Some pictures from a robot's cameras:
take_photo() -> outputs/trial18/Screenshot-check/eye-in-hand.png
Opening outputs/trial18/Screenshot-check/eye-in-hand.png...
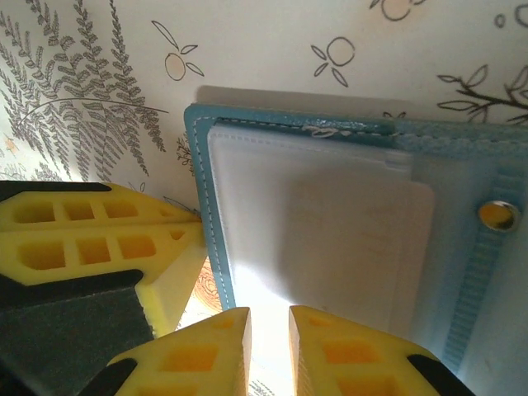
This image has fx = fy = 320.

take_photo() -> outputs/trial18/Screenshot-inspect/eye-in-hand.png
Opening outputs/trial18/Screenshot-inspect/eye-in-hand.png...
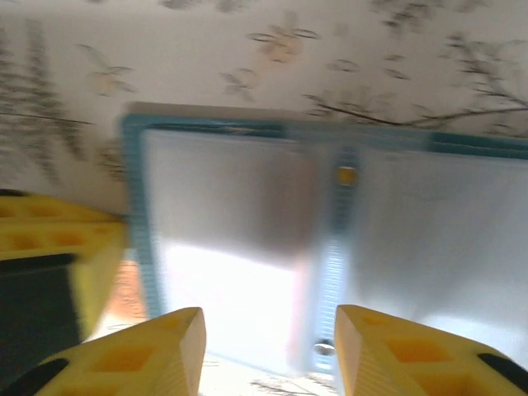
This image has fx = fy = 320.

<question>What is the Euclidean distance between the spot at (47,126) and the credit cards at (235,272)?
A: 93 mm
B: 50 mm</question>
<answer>A</answer>
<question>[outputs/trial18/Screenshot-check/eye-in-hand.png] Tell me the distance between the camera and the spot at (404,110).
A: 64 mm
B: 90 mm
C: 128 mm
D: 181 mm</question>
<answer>A</answer>
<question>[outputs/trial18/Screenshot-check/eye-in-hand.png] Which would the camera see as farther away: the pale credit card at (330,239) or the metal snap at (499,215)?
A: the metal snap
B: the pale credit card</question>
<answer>B</answer>
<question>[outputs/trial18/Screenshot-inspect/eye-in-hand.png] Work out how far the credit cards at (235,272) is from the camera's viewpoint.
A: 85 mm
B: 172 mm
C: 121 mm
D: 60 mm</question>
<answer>C</answer>
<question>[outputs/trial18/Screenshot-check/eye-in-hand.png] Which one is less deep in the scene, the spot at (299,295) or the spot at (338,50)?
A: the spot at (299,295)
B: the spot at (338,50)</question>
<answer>B</answer>
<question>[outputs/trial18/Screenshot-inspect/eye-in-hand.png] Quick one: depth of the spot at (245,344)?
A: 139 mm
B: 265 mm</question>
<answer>A</answer>
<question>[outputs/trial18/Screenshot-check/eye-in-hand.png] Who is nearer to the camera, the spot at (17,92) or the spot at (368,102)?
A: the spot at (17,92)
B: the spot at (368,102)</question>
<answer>B</answer>
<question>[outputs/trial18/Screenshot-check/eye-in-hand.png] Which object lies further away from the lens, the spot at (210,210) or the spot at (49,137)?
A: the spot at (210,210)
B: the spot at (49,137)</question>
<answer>B</answer>
